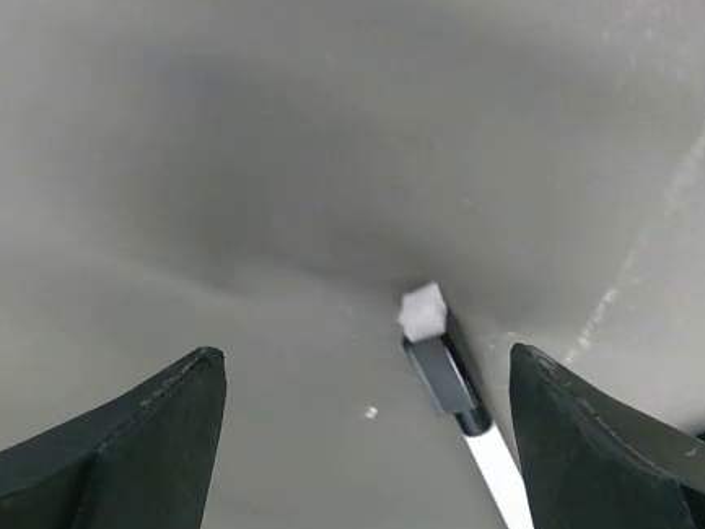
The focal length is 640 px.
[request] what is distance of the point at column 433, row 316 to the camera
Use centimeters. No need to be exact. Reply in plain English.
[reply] The range from the camera to the point at column 433, row 316 is 16 centimeters.
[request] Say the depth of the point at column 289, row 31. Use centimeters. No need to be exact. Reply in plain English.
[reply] The distance from the camera to the point at column 289, row 31 is 14 centimeters.
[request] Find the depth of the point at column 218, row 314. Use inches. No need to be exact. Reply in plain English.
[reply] From the viewpoint of this photo, the point at column 218, row 314 is 7 inches away.
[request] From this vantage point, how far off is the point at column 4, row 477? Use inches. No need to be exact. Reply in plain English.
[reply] The point at column 4, row 477 has a depth from the camera of 3 inches.
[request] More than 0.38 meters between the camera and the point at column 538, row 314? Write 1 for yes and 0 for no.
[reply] 0
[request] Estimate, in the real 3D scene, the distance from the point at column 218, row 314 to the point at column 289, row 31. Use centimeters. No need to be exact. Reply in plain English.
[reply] Straight-line distance, the point at column 218, row 314 to the point at column 289, row 31: 8 centimeters.
